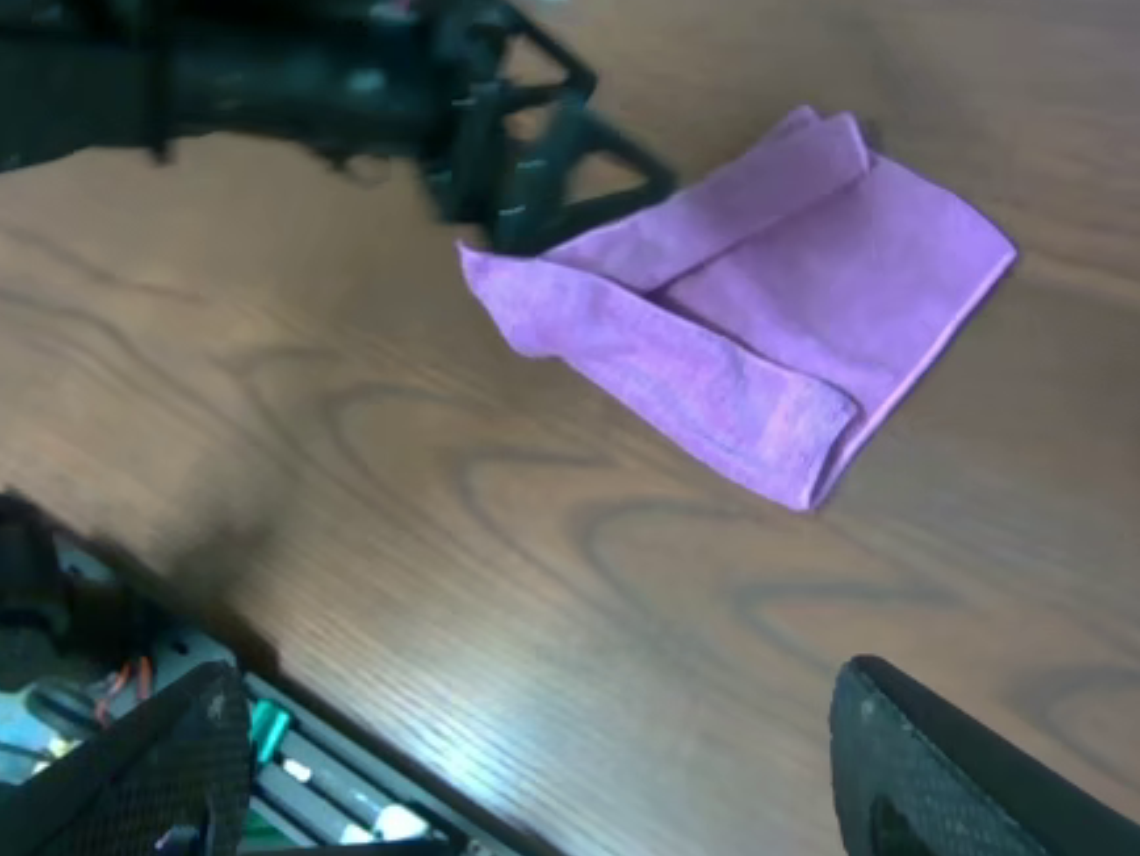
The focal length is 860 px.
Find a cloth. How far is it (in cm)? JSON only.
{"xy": [755, 308], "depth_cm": 51.3}
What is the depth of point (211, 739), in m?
0.085
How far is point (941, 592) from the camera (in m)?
0.421
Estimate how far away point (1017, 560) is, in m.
0.416
